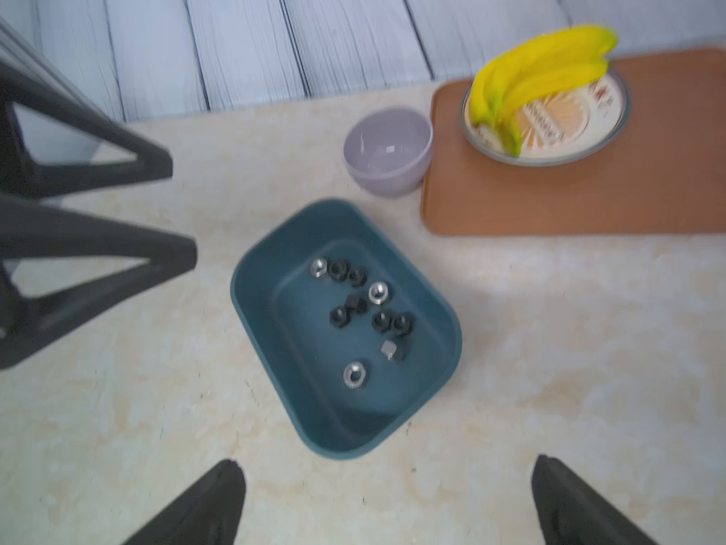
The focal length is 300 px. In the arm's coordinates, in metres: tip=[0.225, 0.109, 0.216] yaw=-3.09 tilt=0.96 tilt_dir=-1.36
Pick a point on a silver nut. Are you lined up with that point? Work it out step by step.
Silver nut: pixel (378, 292)
Where the gripper would land if lowered vertically: (440, 462)
Error right in the image ≈ -0.061 m
Error up in the image ≈ 0.162 m
Image right, in the arm's axes = (cos(yaw), sin(yaw)) = (cos(-3.09), sin(-3.09)) = (-0.999, -0.052)
Image up, in the arm's axes = (-sin(yaw), cos(yaw)) = (0.052, -0.999)
Move = error right × image right + error up × image up = -0.061 × (-0.999, -0.052) + 0.162 × (0.052, -0.999) = (0.069, -0.159) m
Goal = tip + move = (0.225, 0.109) + (0.069, -0.159) = (0.294, -0.050) m
Length of the move = √(0.069² + (-0.159)²) = 0.173 m
Lined up (within 0.02 m)? 0.173 ≥ 0.02, so no
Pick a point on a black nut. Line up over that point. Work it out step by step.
Black nut: pixel (339, 316)
Where the gripper would land if lowered vertically: (440, 462)
Error right in the image ≈ -0.106 m
Error up in the image ≈ 0.136 m
Image right, in the arm's axes = (cos(yaw), sin(yaw)) = (cos(-3.09), sin(-3.09)) = (-0.999, -0.052)
Image up, in the arm's axes = (-sin(yaw), cos(yaw)) = (0.052, -0.999)
Move = error right × image right + error up × image up = -0.106 × (-0.999, -0.052) + 0.136 × (0.052, -0.999) = (0.113, -0.130) m
Goal = tip + move = (0.225, 0.109) + (0.113, -0.130) = (0.338, -0.021) m
Length of the move = √(0.113² + (-0.130)²) = 0.172 m
Already lined up (within 0.02 m)? 0.172 ≥ 0.02, so no
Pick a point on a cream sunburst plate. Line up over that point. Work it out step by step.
Cream sunburst plate: pixel (572, 121)
Where the gripper would land if lowered vertically: (440, 462)
Error right in the image ≈ 0.184 m
Error up in the image ≈ 0.345 m
Image right, in the arm's axes = (cos(yaw), sin(yaw)) = (cos(-3.09), sin(-3.09)) = (-0.999, -0.052)
Image up, in the arm's axes = (-sin(yaw), cos(yaw)) = (0.052, -0.999)
Move = error right × image right + error up × image up = 0.184 × (-0.999, -0.052) + 0.345 × (0.052, -0.999) = (-0.166, -0.354) m
Goal = tip + move = (0.225, 0.109) + (-0.166, -0.354) = (0.059, -0.245) m
Length of the move = √((-0.166)² + (-0.354)²) = 0.391 m
Already lined up (within 0.02 m)? 0.391 ≥ 0.02, so no
